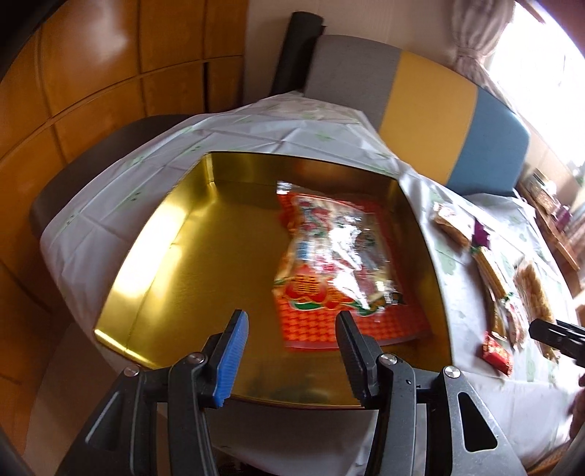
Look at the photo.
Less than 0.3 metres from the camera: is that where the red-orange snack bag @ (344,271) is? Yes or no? yes
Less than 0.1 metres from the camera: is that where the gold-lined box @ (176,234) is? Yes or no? no
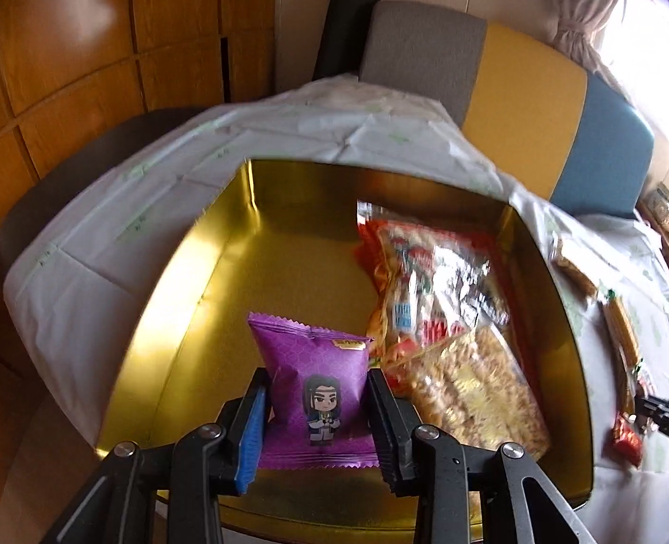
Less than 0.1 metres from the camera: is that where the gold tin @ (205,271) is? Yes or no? no
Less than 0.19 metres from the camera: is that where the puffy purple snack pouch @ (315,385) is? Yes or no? yes
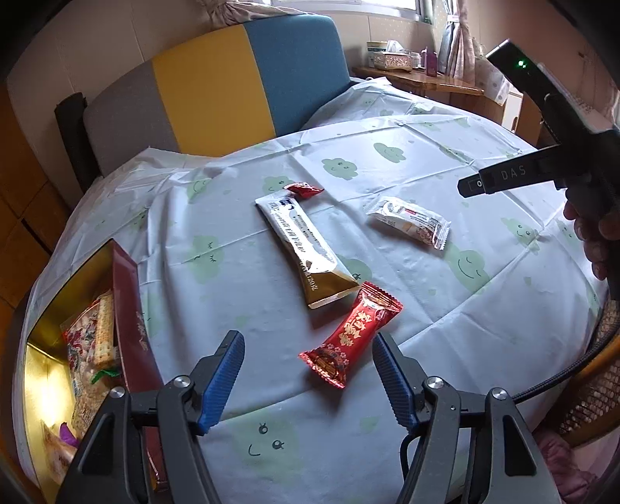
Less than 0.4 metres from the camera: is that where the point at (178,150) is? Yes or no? no
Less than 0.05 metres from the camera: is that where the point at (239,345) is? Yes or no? no
